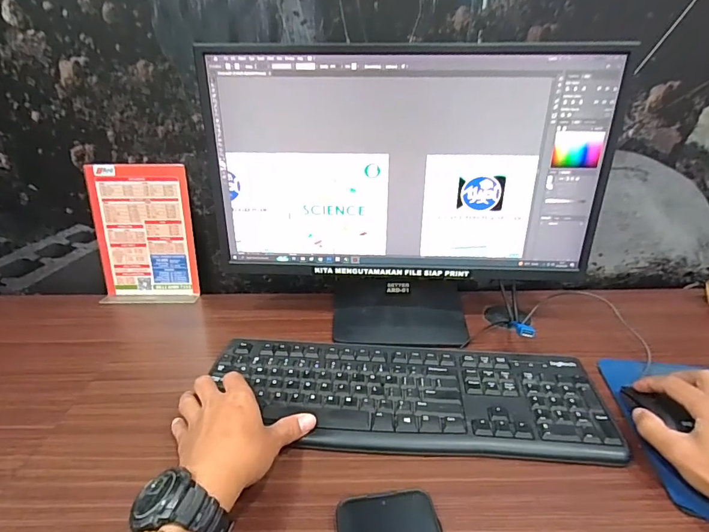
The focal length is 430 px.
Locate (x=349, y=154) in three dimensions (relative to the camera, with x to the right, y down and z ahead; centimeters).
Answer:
(-0.7, -14.2, 54.1)

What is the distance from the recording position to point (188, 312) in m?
0.669

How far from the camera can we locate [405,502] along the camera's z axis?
13.87 inches

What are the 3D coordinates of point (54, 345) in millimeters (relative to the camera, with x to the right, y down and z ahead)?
(-420, 111, 598)

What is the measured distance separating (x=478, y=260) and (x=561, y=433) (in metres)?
0.241

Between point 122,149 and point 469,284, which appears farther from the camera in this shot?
point 469,284

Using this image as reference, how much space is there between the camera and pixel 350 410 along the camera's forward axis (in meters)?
0.446

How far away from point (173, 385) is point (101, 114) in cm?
40.7

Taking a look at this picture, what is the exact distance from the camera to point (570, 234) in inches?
22.10

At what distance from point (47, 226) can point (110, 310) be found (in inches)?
6.81

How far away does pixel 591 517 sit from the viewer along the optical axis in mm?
361

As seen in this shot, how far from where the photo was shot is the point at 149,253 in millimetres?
687

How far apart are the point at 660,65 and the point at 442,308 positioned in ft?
1.497

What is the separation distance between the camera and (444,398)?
0.460 metres

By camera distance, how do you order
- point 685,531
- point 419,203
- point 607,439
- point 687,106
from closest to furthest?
point 685,531
point 607,439
point 419,203
point 687,106

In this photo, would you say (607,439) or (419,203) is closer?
(607,439)

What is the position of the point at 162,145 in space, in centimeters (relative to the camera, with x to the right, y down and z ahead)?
(-28.8, -18.1, 64.0)

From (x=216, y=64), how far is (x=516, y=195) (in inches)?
15.75

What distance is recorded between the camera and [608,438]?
0.412m

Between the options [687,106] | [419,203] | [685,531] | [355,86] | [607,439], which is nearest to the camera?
[685,531]

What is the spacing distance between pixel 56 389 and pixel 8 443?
0.258 ft

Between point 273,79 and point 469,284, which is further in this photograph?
point 469,284

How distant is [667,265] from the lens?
73.0 centimetres
